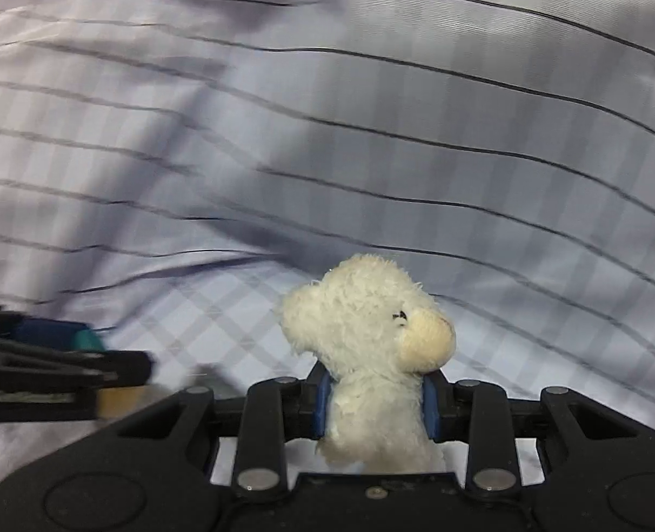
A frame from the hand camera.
Along the viewing direction, how far away is point (x=190, y=46)? -> About 26.3 cm
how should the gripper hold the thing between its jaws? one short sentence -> Squeeze it lightly around the body, since it looks soft and will compress.
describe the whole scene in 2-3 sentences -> A black gripper with blue pads has a fluffy white stuffed animal with a cream muzzle between its jaws. Behind it is a pale grey-white fabric with dark lines and a checked pattern. Part of another dark object, with some teal and yellow on it, shows at the left edge.
How much distance lies between point (x=106, y=280) and the cream muzzle located at (x=427, y=341), point to point? -> About 27.0 cm
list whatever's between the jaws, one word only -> Plush
Depth to the cream muzzle located at (x=427, y=341), please. -> About 10.4 cm
